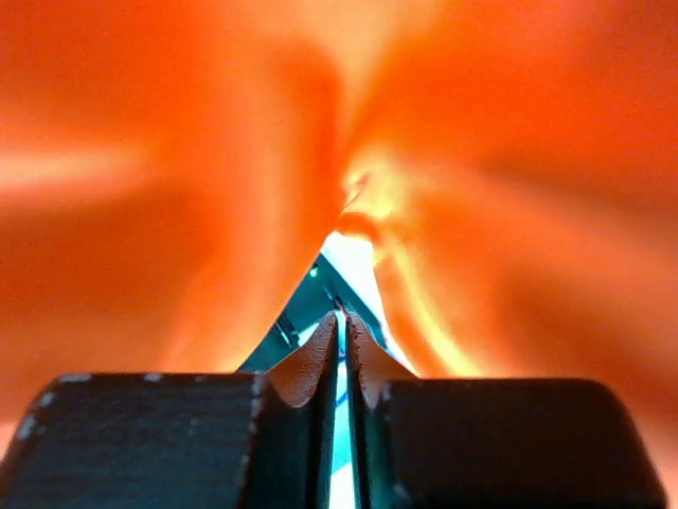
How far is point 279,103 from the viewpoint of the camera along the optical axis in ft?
0.414

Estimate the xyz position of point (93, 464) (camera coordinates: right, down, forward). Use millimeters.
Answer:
(-20, 18, 31)

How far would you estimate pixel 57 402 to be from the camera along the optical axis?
3.4 centimetres

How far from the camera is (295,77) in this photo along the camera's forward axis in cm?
12.1

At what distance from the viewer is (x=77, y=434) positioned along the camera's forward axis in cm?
3.3

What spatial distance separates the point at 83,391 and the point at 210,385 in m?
0.012

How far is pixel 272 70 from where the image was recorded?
0.120 meters

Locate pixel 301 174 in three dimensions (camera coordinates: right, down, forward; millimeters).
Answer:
(-16, -26, 143)

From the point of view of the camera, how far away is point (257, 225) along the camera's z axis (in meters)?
0.151

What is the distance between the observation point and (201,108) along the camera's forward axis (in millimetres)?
125

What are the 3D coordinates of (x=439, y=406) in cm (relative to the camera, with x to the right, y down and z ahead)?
(0.8, 1.4, 3.4)

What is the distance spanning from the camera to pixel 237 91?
0.405 feet

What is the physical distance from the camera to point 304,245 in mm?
163
